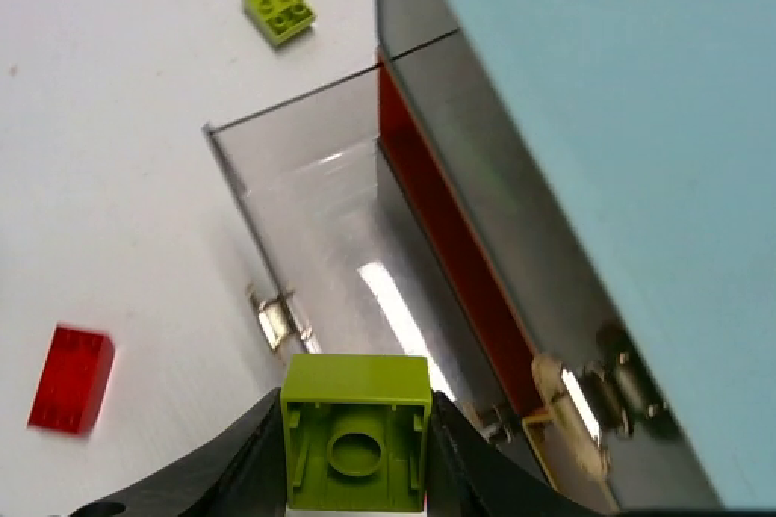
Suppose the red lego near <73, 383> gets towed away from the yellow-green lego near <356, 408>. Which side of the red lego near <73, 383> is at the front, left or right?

left

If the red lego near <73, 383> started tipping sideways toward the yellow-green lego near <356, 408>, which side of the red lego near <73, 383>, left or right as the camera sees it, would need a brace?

right

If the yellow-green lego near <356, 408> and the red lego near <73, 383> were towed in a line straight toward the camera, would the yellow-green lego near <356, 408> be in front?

yes

